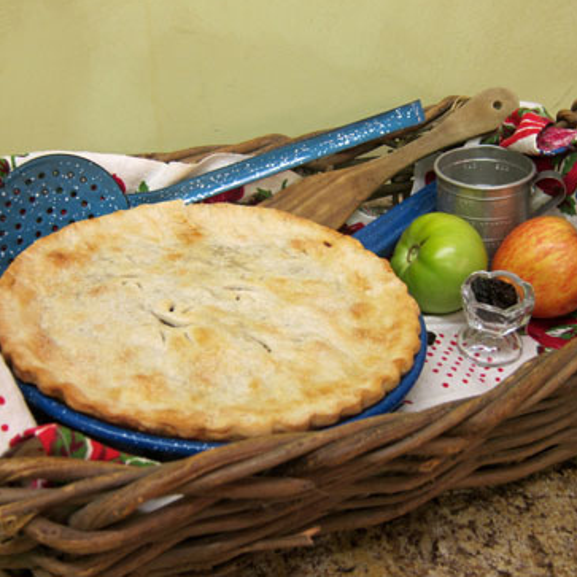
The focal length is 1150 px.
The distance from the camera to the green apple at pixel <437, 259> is 768 mm.
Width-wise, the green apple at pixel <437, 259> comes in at 68 mm.
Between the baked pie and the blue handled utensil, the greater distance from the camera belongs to the blue handled utensil.
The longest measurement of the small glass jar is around 61 mm.
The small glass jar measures 40 mm across.
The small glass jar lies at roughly 740 mm from the camera.
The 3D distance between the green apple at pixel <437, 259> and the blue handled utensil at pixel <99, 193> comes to 237 mm.
